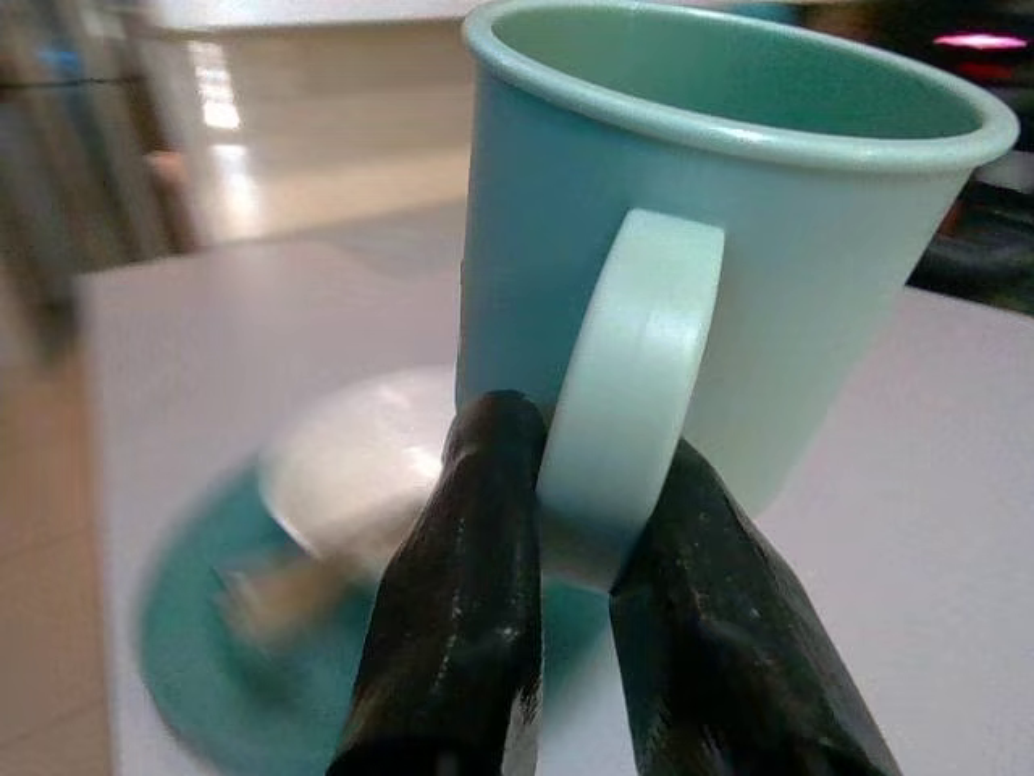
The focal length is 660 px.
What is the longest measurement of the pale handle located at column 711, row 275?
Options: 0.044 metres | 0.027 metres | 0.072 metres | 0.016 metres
0.044 metres
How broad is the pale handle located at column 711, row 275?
0.013 metres
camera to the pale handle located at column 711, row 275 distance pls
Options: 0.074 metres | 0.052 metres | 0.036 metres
0.074 metres
